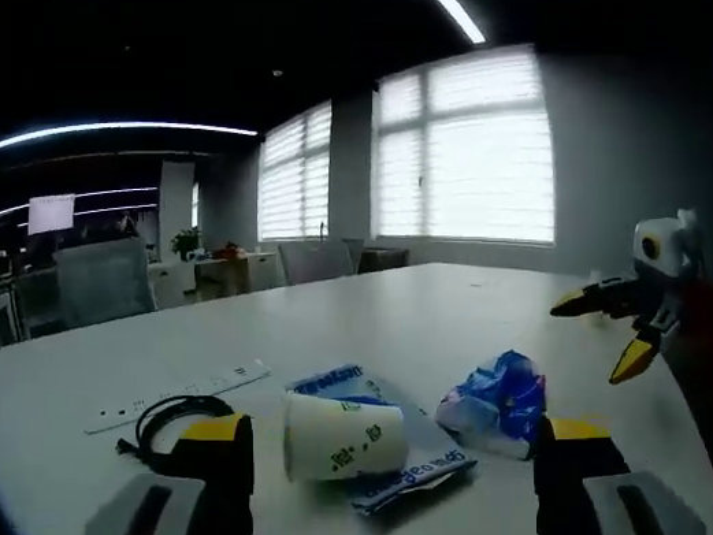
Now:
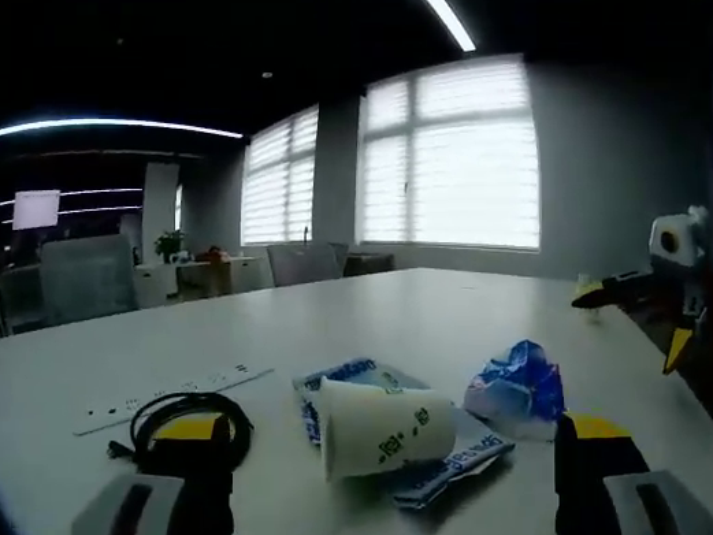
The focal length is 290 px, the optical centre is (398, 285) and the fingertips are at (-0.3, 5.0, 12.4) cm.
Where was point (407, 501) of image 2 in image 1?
[358, 507]
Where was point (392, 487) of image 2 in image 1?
[351, 491]
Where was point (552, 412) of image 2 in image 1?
[523, 430]
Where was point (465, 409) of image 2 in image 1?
[436, 421]
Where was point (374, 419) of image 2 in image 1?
[328, 433]
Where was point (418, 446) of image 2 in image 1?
[368, 460]
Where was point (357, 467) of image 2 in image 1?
[316, 473]
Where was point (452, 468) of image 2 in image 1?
[405, 481]
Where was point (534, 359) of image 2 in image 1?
[517, 371]
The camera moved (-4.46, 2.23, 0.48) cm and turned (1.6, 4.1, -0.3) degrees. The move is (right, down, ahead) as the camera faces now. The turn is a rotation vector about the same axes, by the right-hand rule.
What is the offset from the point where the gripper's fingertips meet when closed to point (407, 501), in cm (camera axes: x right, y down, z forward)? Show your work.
In image 1: (358, 507)
Lens distortion: too large to triangulate
Estimated depth ≈ 14.9 cm
Right of the camera ≈ 0.6 cm
Down from the camera ≈ 13.9 cm
From the fingertips = (right, down, depth) - fingertips = (0.6, 13.9, 14.9) - (-0.3, 5.0, 12.4) = (0.9, 8.9, 2.5) cm
If I closed now, would that point be between the fingertips? no
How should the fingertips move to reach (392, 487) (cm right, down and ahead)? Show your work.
In image 1: (351, 491)
Lens distortion: too large to triangulate
Estimated depth ≈ 16.6 cm
Right of the camera ≈ -0.4 cm
Down from the camera ≈ 14.1 cm
From the fingertips = (right, down, depth) - fingertips = (-0.4, 14.1, 16.6) - (-0.3, 5.0, 12.4) = (-0.1, 9.1, 4.2) cm
If I closed now, would that point be between the fingertips? no
